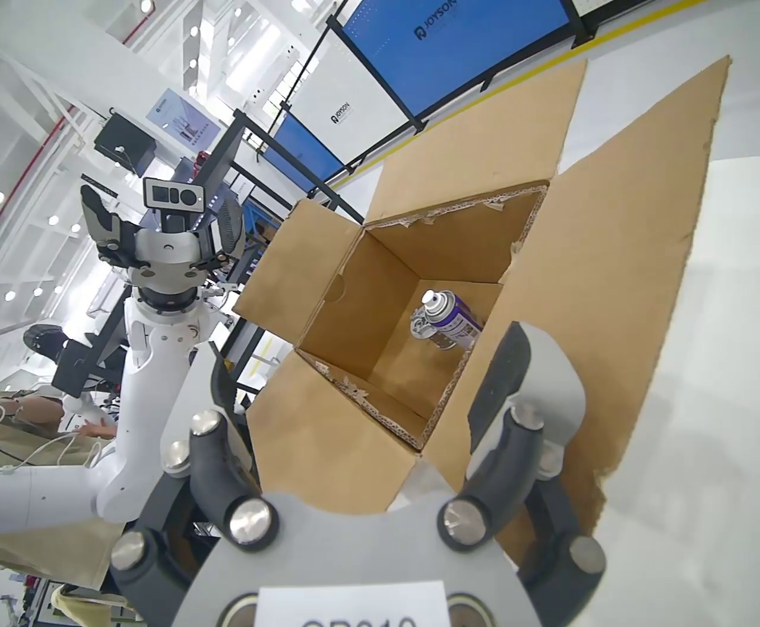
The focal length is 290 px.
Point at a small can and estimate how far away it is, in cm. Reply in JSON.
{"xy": [449, 316], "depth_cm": 32.6}
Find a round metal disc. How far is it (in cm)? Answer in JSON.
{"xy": [463, 519], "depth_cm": 5.6}
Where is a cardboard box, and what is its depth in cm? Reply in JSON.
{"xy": [341, 423], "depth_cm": 26.8}
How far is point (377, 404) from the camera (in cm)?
29.5
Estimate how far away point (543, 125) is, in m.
0.243
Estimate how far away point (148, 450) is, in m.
0.385
